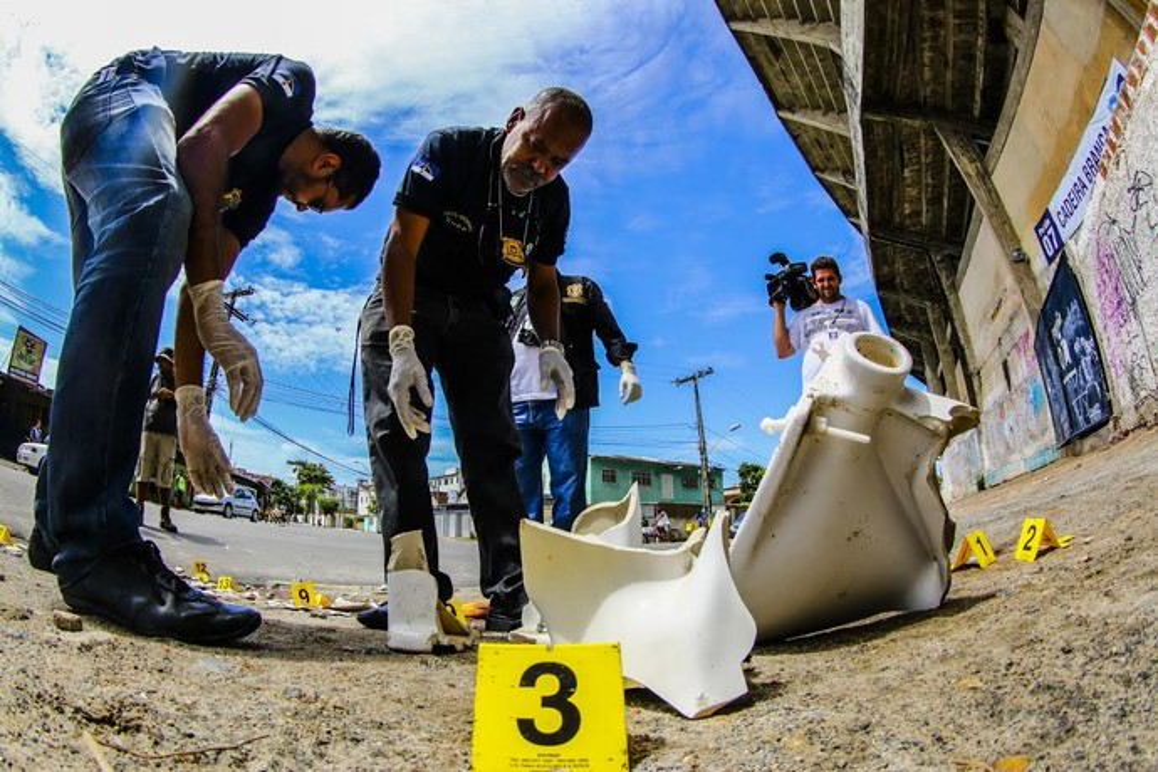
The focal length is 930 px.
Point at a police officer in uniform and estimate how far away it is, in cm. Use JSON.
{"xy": [465, 329], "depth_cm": 242.1}
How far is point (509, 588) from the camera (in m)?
2.290
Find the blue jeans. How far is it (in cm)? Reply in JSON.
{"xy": [109, 309], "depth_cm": 156.8}
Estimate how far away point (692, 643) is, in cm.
142.8
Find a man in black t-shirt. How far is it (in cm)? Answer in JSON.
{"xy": [130, 250], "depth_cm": 160.3}
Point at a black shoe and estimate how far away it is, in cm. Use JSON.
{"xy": [155, 599], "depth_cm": 152.1}
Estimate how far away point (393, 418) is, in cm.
222.9
